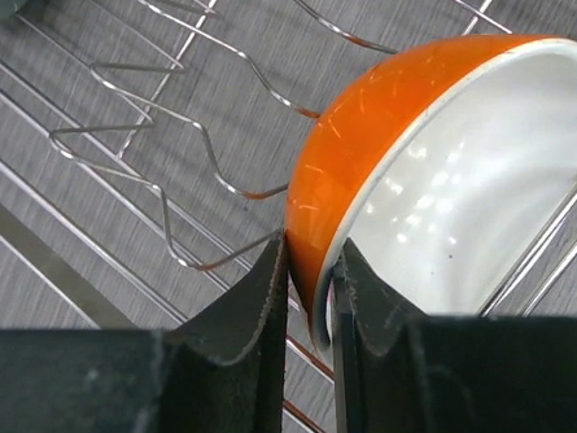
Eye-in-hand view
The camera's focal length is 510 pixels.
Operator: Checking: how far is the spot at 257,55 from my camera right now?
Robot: 26.1 cm from the camera.
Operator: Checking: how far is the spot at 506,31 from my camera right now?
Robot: 22.0 cm from the camera.
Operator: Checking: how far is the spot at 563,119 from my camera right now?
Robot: 15.0 cm from the camera.
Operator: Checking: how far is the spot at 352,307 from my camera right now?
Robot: 9.2 cm from the camera.
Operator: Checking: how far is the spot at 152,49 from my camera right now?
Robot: 28.0 cm from the camera.
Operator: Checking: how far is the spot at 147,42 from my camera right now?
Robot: 28.1 cm from the camera.
